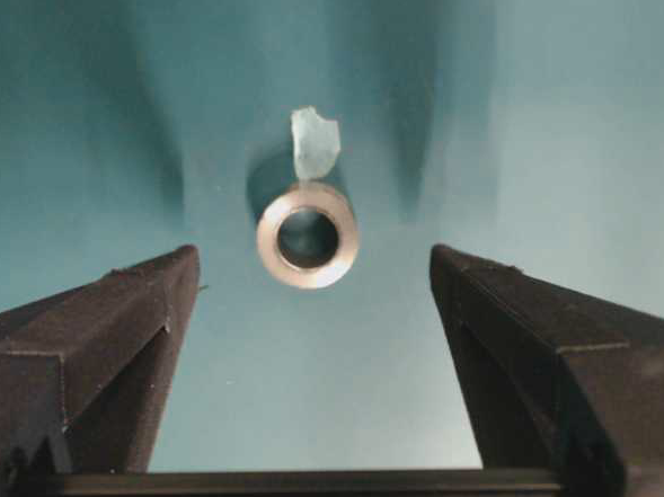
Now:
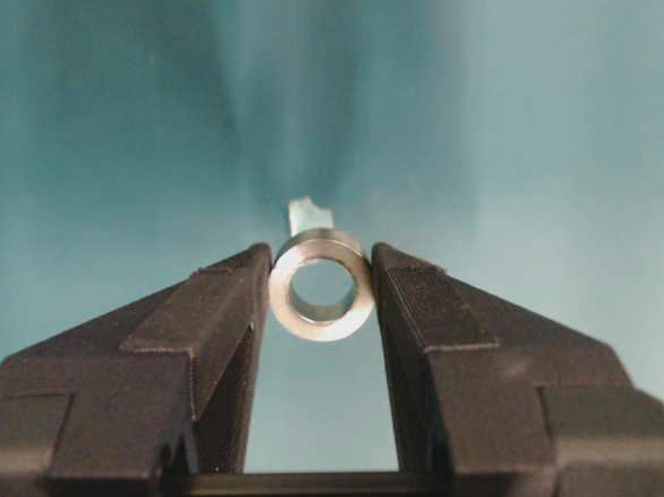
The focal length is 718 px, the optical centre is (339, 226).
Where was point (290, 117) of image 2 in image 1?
[293, 22]
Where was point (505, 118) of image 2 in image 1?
[536, 26]
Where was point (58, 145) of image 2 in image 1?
[32, 53]
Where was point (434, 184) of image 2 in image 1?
[453, 100]
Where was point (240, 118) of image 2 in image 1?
[237, 23]
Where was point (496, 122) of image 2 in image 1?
[526, 30]
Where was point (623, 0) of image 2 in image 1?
out of view
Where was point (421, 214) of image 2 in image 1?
[437, 134]
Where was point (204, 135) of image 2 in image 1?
[196, 42]
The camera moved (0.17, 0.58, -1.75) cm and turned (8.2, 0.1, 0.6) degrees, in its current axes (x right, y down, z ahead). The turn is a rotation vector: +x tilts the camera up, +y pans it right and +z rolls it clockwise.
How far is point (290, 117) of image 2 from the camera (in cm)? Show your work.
Same point in image 1: (293, 22)
Lens distortion: small
Without the rotation = (293, 22) rotated by (-8.2, -0.1, -0.6) degrees = (292, 130)
Shift in y = 130 − 117 = 13 px
Pixels from centre = 130 − 226 = -96 px
Depth = (focal length × move down − pixels from centre × move ahead) ÷ shift = (718 × 0.58 − (-96) × (-1.75)) ÷ 13 = (416.44 − 168) ÷ 13 = 248.44 ÷ 13 = 19.1 cm
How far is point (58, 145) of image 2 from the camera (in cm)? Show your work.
Same point in image 1: (32, 53)
Lens distortion: small
Without the rotation = (32, 53) rotated by (-8.2, -0.1, -0.6) degrees = (36, 162)
Shift in x = 36 − 58 = -22 px
Pixels from centre = 36 − 339 = -303 px
Depth = (focal length × move right − pixels from centre × move ahead) ÷ shift = (718 × 0.17 − (-303) × (-1.75)) ÷ (-22) = (122.06 − 530.25) ÷ (-22) = -408.19 ÷ (-22) = 18.6 cm
